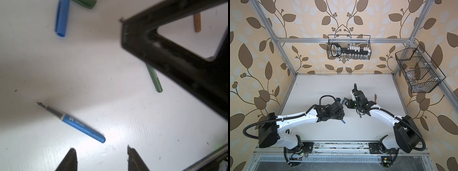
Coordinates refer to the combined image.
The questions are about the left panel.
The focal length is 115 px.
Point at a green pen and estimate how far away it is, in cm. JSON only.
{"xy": [154, 80], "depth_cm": 22.8}
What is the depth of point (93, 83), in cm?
19.9
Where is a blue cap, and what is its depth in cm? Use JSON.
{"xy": [62, 16], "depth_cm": 17.7}
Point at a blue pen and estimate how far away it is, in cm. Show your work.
Pixel: (71, 121)
Edges: (37, 102), (105, 139)
Size in the image = √((105 − 37)² + (139 − 102)²) = 77 px
Real size ≈ 12.4 cm
Distance = focal length × real size ÷ size in the image = 115 × 12.4 ÷ 77 = 18.5 cm
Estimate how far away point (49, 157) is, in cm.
17.8
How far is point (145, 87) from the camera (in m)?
0.23
